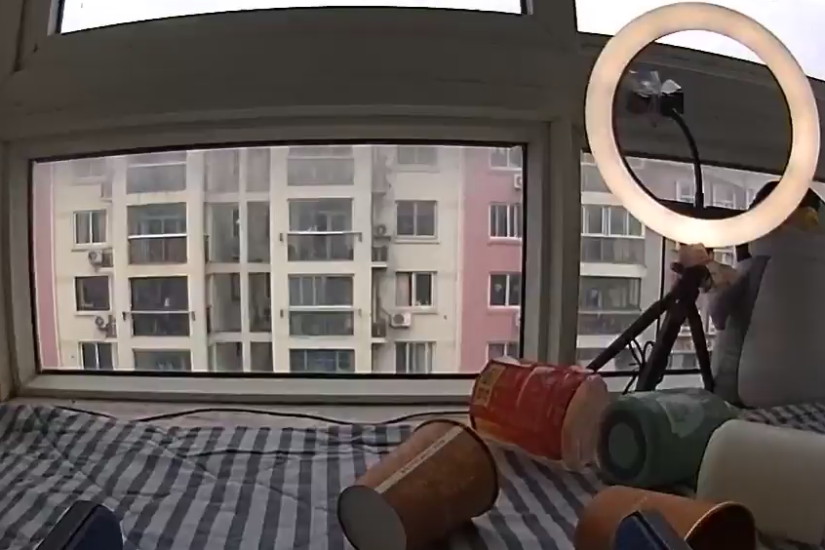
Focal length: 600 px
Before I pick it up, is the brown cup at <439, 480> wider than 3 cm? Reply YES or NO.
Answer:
YES
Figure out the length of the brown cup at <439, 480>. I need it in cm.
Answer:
10.3 cm or so.
